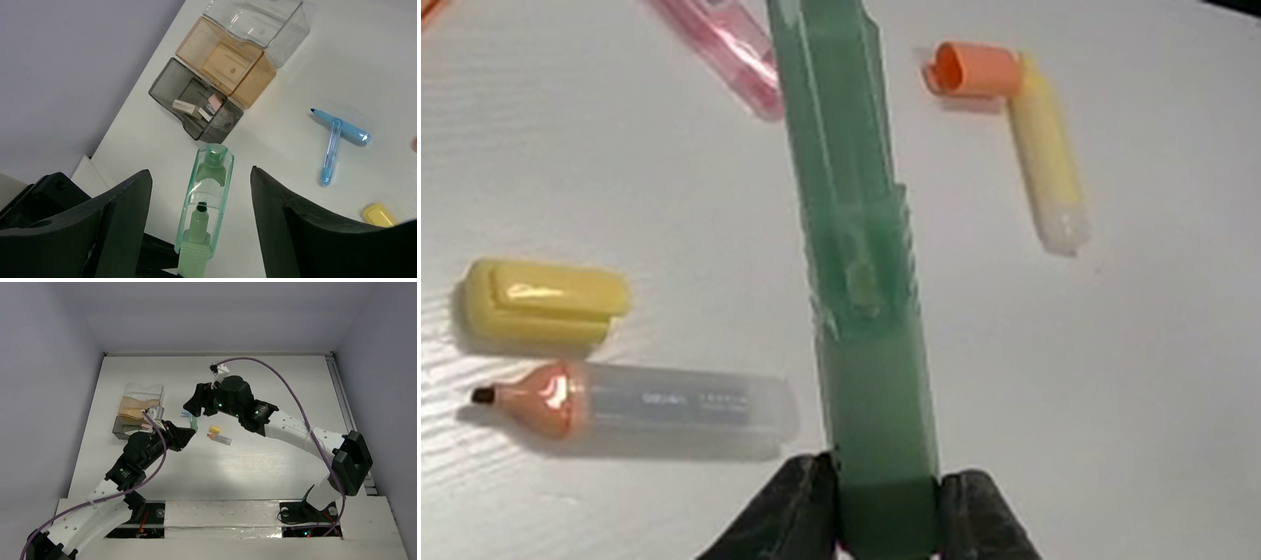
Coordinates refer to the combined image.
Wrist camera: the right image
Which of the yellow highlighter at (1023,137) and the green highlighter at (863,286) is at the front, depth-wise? the green highlighter
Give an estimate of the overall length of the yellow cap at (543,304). approximately 0.045m
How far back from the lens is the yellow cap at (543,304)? approximately 0.333m
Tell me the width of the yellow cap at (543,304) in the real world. approximately 0.022m
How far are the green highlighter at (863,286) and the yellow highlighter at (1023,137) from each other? approximately 0.414m
